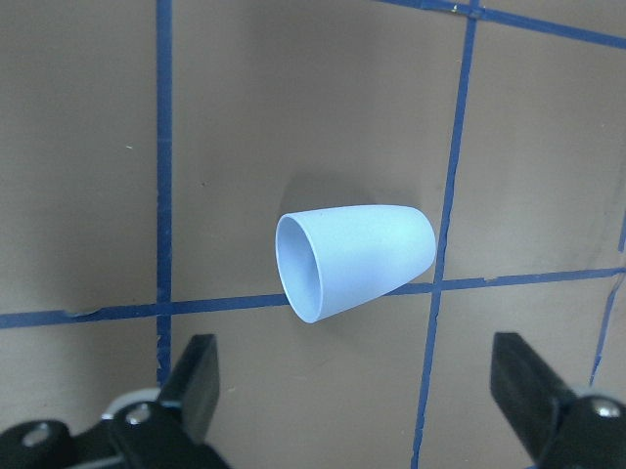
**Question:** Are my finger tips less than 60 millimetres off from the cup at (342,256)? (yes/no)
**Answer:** no

